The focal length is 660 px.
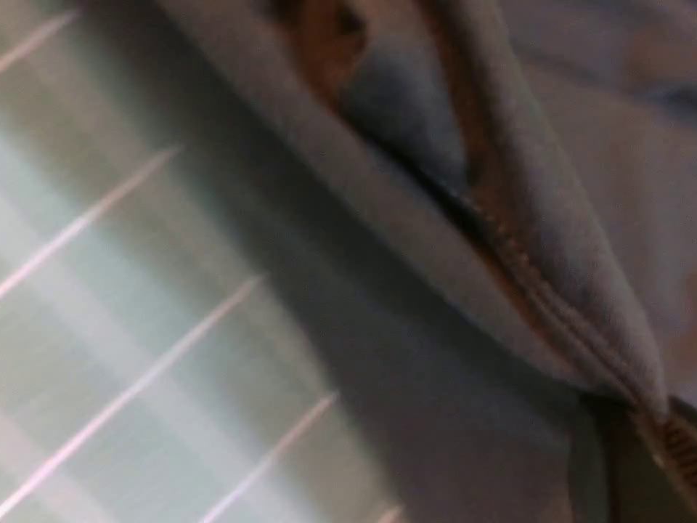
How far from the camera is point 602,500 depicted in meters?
0.08

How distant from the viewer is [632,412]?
0.10 metres

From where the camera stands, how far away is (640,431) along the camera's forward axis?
0.303 feet

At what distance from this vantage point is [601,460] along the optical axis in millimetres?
87
